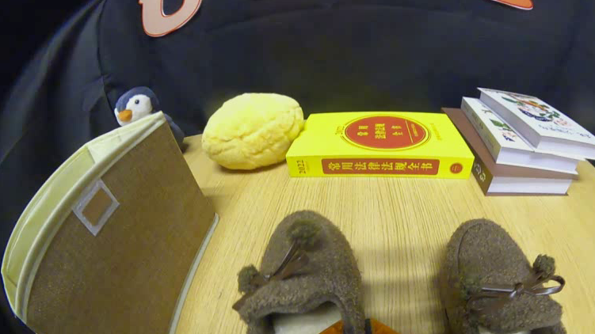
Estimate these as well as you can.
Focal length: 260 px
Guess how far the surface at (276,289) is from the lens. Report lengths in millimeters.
131mm.
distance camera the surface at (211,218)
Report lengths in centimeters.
31.2cm.
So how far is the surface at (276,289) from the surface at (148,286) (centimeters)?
14.3cm.
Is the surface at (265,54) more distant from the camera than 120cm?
No.
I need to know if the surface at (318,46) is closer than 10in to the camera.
No.
